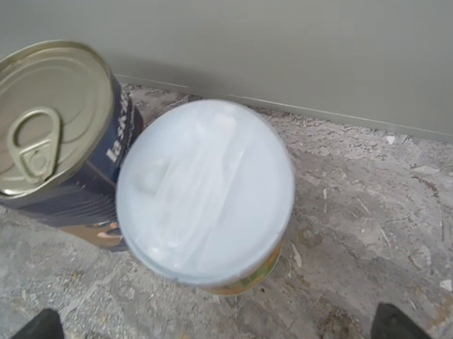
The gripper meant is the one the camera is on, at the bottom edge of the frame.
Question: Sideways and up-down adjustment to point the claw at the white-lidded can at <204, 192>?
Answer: Left: 0.1 in, then up: 0.6 in

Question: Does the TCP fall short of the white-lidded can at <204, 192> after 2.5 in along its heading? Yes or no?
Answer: No

